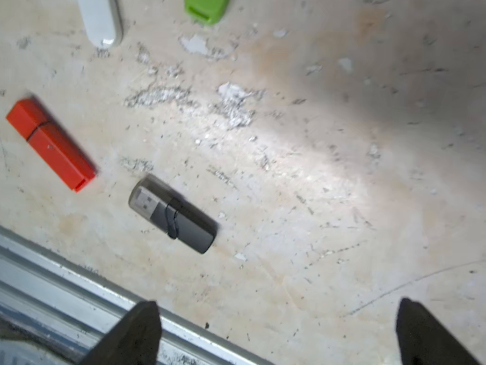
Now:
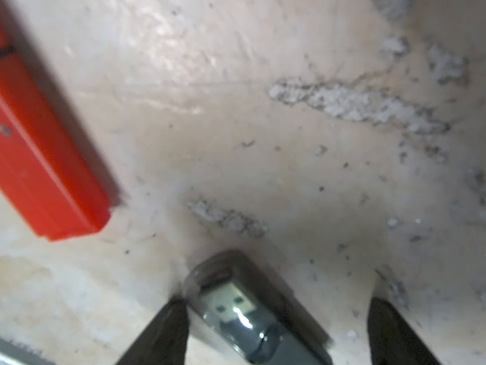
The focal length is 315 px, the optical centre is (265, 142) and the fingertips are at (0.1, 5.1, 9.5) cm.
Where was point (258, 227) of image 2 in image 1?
[149, 164]
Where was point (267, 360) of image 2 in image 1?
[177, 233]
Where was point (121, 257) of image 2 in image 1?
[108, 199]
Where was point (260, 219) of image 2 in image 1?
[148, 160]
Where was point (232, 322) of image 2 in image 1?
[153, 214]
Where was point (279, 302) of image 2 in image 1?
[169, 198]
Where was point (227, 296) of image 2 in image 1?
[144, 198]
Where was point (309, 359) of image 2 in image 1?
[199, 229]
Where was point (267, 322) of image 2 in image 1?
[164, 207]
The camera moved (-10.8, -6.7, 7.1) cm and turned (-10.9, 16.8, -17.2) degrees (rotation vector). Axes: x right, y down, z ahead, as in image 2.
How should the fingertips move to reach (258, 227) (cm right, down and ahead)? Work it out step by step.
Same point in image 1: (149, 164)
Lens distortion: small
Corrected for the turn = (149, 164) rotated by (10.9, -16.8, 17.2) degrees = (34, 45)
Parallax in x = 34 - 258 = -224 px
Pixels from centre = 34 - 265 = -231 px
Depth = (focal length · move right - pixels from centre · move ahead) / parallax = (315 · (-10.8) - (-231) · 7.1) / (-224) = (-3402 - (-1640.1)) / (-224) = -1761.9 / (-224) = 7.9 cm
Right of the camera = (x - centre x) · depth / focal length = (258 - 265) · 7.9 / 315 = -0.2 cm
Down from the camera = (y - centre y) · depth / focal length = (227 - 142) · 7.9 / 315 = 2.1 cm
From the fingertips = (right, down, depth) - fingertips = (-0.2, 2.1, 7.9) - (0.1, 5.1, 9.5) = (-0.3, -3.0, -1.6) cm
If I closed now, would that point be between the fingertips? no
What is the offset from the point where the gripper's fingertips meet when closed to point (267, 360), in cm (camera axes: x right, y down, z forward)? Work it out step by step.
Same point in image 1: (177, 233)
Lens distortion: small
Corrected for the turn = (177, 233) rotated by (10.9, -16.8, 17.2) degrees = (53, 132)
Parallax in y = 132 - 360 = -228 px
Pixels from centre = 132 - 142 = -10 px
Depth = (focal length · move down - pixels from centre · move ahead) / parallax = (315 · (-6.7) - (-10) · 7.1) / (-228) = (-2110.5 - (-71)) / (-228) = -2039.5 / (-228) = 8.9 cm
Right of the camera ≈ 0.0 cm
Down from the camera ≈ 5.8 cm
From the fingertips = (right, down, depth) - fingertips = (0.0, 5.8, 8.9) - (0.1, 5.1, 9.5) = (-0.1, 0.7, -0.6) cm
If I closed now, would that point be between the fingertips? yes
